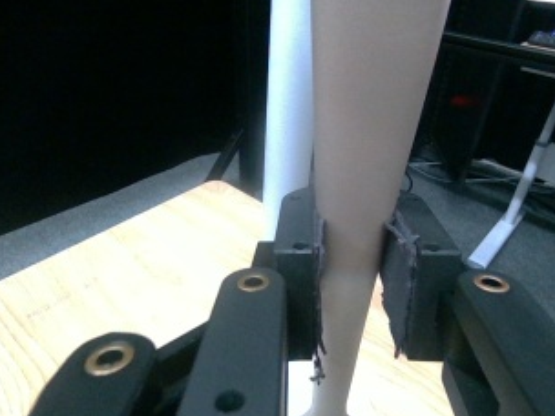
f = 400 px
Prompt: Between the spot at (x=380, y=145) and the spot at (x=203, y=161), which is further from where the shot was taken?
Response: the spot at (x=203, y=161)

Prompt: Between the spot at (x=362, y=387) and the spot at (x=537, y=170), which is further from where the shot was taken?
Response: the spot at (x=537, y=170)

Prompt: Between the spot at (x=86, y=261) and the spot at (x=44, y=320), which is further from where the shot was taken?
Response: the spot at (x=86, y=261)

Prompt: How far off is the spot at (x=11, y=26) from whoever took this picture, in centimetres?
Response: 116.4 cm

Prompt: The spot at (x=11, y=26) is how far from the spot at (x=537, y=170), in centimetres?
Response: 175.1 cm

